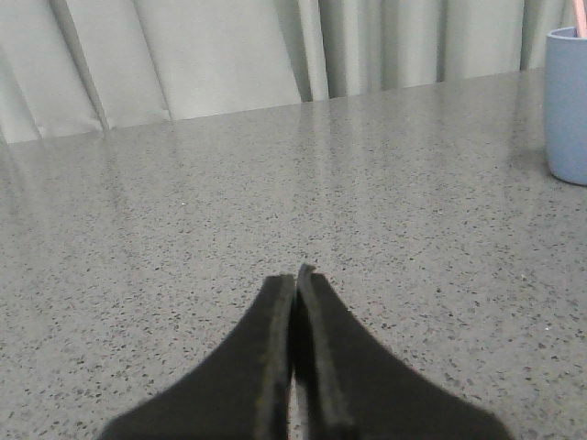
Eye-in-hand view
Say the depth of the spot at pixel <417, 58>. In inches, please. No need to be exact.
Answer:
The spot at pixel <417, 58> sits about 27 inches away.
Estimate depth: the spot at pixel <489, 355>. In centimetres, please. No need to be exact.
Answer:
20 centimetres.
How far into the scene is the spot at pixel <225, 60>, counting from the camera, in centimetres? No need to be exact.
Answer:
63 centimetres or so.
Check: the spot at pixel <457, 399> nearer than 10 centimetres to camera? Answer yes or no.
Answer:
yes
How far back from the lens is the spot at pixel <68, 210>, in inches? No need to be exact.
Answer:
I'd estimate 16 inches.
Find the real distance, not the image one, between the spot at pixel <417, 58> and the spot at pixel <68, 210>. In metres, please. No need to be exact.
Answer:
About 0.53 metres.
